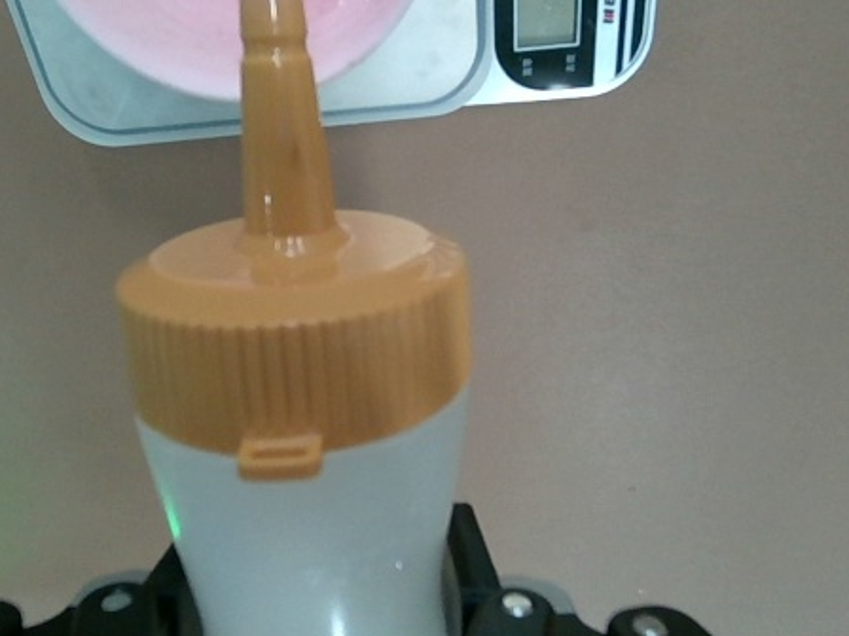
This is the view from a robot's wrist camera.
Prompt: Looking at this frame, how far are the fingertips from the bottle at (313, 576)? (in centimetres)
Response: Around 6.7cm

